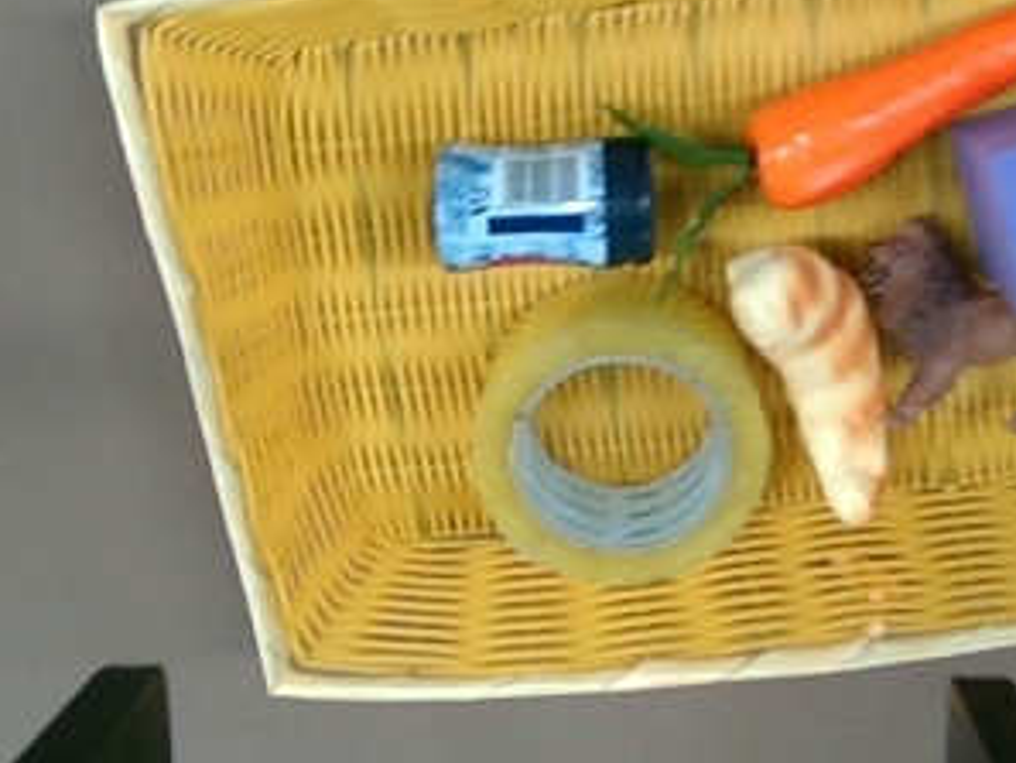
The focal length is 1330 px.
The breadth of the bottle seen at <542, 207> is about 4.2cm.
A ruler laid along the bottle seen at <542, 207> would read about 7.8cm.
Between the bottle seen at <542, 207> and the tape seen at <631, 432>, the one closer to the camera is the bottle.
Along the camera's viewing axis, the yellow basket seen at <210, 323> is 47.7cm out.
